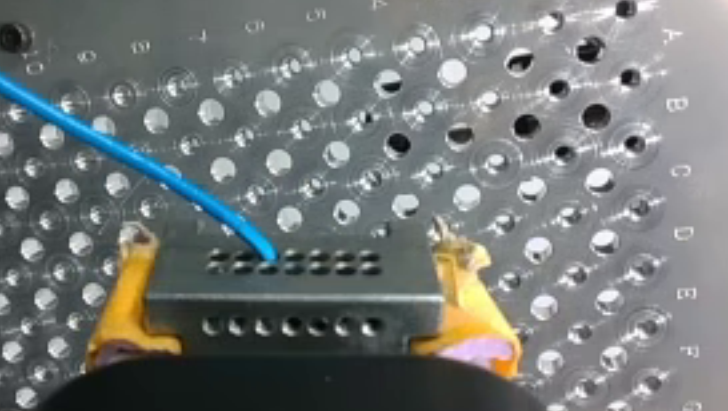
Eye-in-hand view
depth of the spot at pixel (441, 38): 0.270 m.
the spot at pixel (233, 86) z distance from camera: 0.268 m.
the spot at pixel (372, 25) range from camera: 0.267 m.
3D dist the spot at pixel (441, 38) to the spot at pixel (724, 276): 0.125 m.
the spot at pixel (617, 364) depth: 0.298 m.
